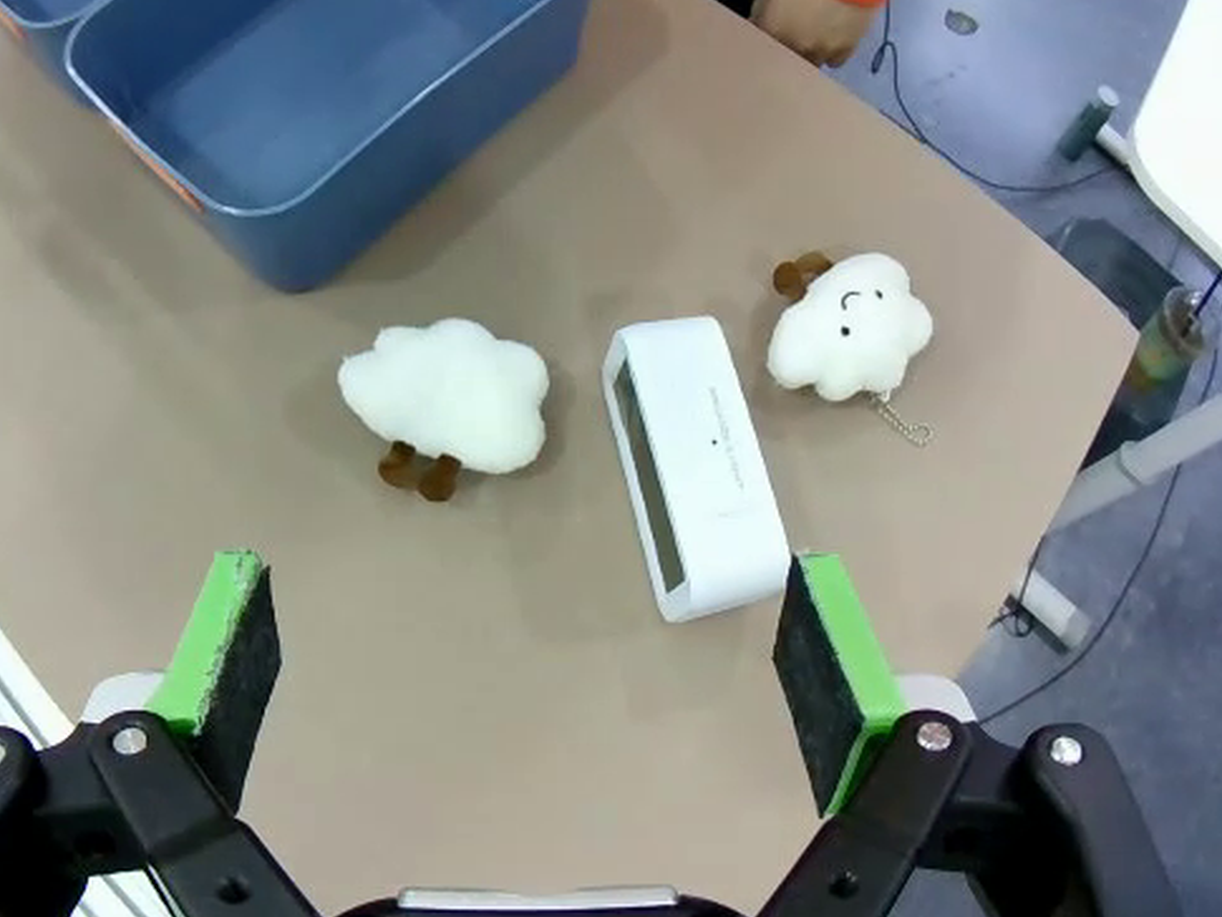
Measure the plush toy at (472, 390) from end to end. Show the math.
True size ≈ 9.0 cm
Opposite edges: (374, 431), (544, 361)
Size in the image = √((544 - 374)² + (431 - 361)²) = 184 px
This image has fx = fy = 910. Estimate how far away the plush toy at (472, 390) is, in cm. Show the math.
Depth = focal length × true size / size in the image = 910 × 9.0 / 184 = 44.5 cm
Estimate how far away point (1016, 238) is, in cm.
52.3
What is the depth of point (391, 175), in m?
0.47
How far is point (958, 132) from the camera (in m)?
1.66
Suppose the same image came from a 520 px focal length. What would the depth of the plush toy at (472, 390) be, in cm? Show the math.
Depth = focal length × true size / size in the image = 520 × 9.0 / 184 = 25.4 cm
